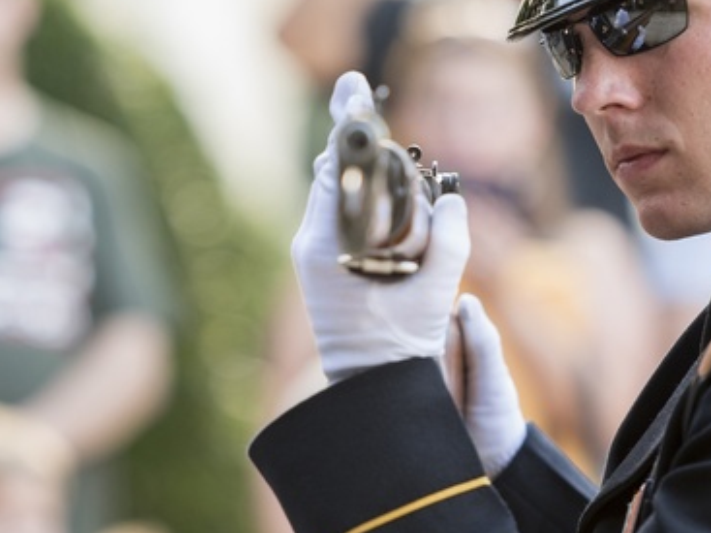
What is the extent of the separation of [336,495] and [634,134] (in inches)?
21.0

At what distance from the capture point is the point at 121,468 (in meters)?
30.6

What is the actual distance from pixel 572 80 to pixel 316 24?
899cm

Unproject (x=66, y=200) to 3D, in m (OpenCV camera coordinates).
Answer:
(-0.75, -0.17, 15.08)

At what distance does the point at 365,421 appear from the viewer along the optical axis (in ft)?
20.1

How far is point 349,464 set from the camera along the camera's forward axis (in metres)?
6.10

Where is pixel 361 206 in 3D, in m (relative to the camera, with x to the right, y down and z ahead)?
(0.01, -0.06, 5.73)

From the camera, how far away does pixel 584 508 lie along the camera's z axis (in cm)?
684

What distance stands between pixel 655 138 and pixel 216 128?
55.0 meters

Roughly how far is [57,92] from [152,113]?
273 centimetres

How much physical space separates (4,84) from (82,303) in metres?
0.61

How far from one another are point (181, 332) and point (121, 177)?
15808 mm

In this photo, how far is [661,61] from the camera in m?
6.18

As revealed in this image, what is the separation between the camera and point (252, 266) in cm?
3890

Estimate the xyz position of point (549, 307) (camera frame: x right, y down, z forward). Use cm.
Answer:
(43, 9, 1283)

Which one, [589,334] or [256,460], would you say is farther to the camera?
[589,334]

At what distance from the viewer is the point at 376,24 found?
564 inches

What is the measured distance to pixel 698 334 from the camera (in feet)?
21.7

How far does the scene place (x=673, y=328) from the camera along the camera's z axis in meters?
13.9
